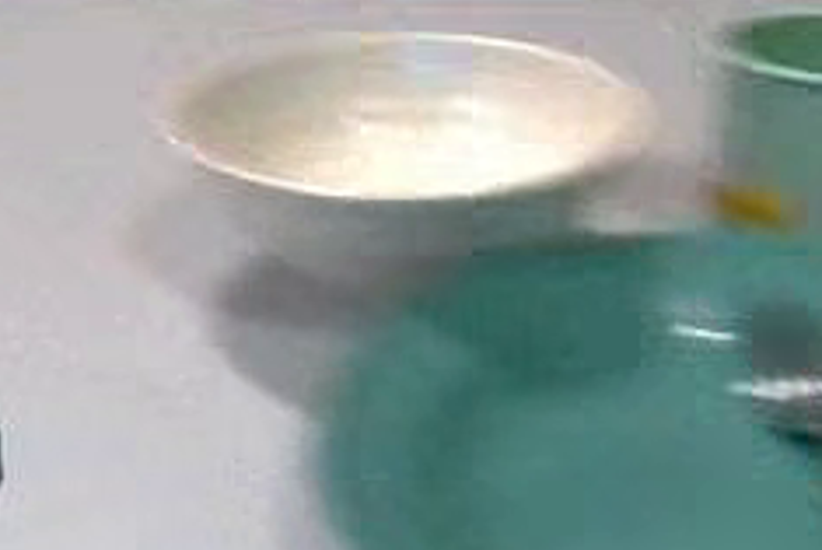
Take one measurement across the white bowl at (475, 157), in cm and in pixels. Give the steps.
Physical span ≈ 13.7 cm
Opposite edges: (194, 157), (627, 157)
Apparent span = 627 - 194 = 433 px
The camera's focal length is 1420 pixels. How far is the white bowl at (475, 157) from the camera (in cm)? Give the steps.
Depth = focal length * physical span / apparent span = 1420 * 13.7 / 433 = 44.9 cm
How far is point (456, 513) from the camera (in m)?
0.338
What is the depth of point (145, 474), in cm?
36.9
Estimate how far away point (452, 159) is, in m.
0.495
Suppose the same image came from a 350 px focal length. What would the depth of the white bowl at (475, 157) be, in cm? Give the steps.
Depth = focal length * physical span / apparent span = 350 * 13.7 / 433 = 11.1 cm
